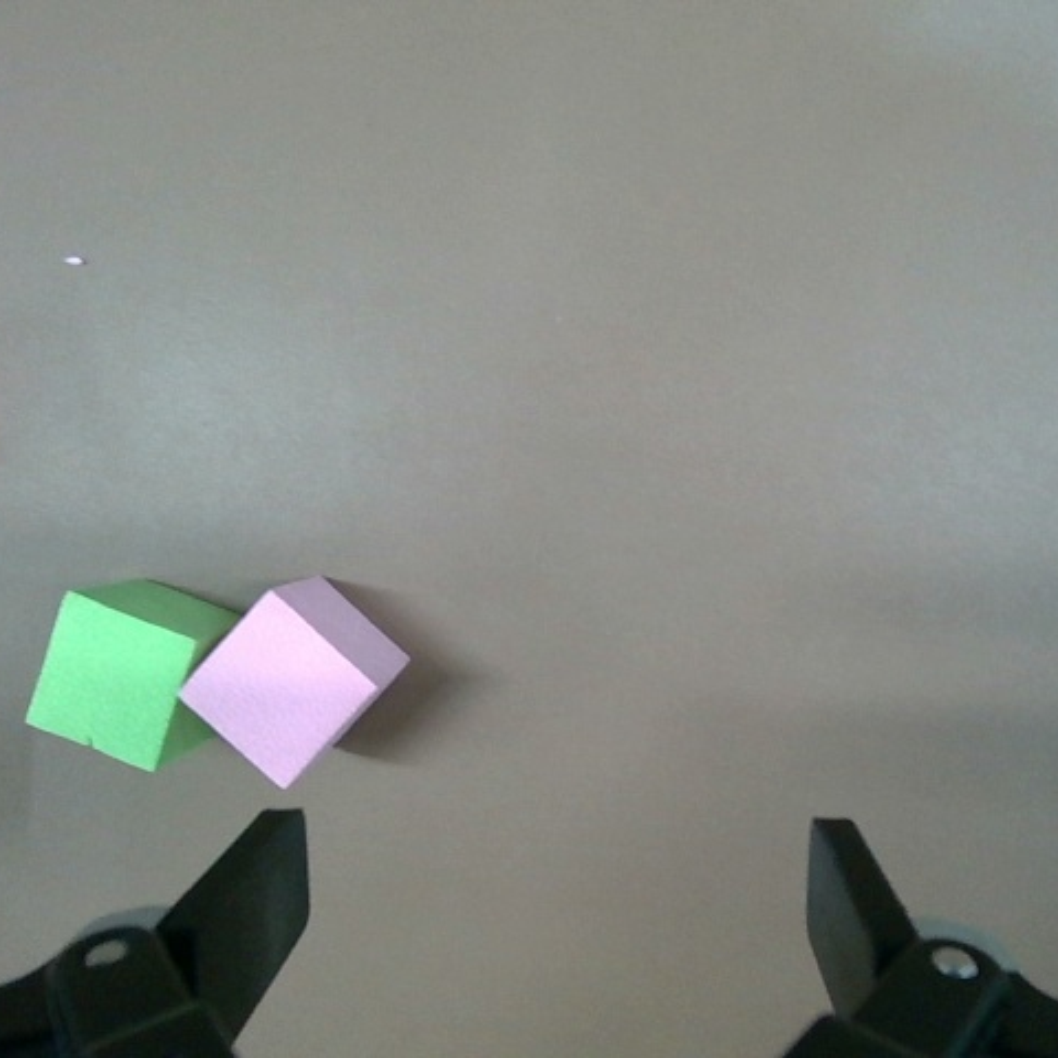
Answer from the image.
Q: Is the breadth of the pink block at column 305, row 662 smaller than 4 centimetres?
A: no
